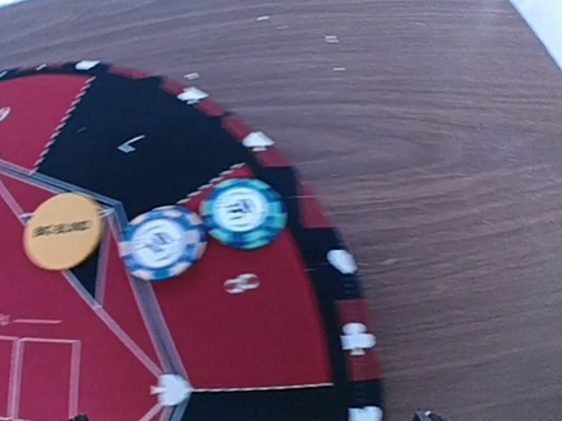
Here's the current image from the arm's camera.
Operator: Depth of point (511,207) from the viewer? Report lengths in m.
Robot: It's roughly 0.252 metres from the lens.
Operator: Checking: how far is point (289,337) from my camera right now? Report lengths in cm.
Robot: I'd say 20.6 centimetres.
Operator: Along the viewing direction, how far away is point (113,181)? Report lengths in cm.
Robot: The camera is 24.5 centimetres from point (113,181).
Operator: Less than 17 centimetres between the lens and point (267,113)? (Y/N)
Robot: N
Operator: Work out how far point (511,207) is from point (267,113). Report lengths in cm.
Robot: Around 17.1 centimetres.
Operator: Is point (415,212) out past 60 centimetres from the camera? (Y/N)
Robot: N
